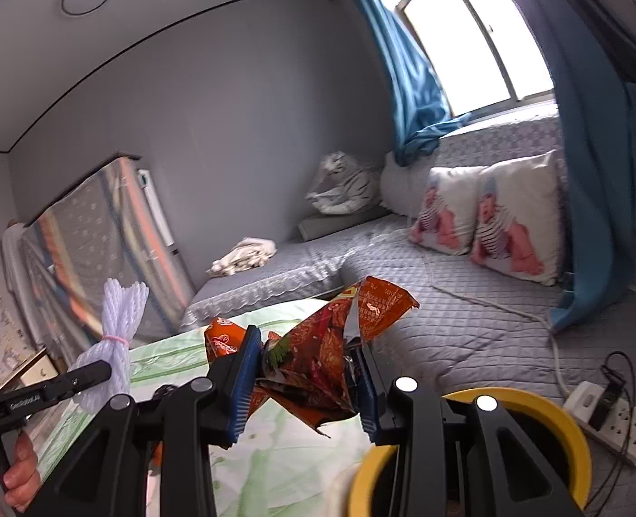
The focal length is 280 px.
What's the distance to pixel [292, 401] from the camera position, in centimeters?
approximately 9.9cm

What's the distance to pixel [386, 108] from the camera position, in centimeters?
approximately 225.9cm

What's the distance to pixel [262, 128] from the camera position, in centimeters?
approximately 218.5cm

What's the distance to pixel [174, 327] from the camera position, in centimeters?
approximately 189.7cm

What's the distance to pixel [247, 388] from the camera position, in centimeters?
approximately 8.6cm

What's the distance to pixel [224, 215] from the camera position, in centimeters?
approximately 229.3cm

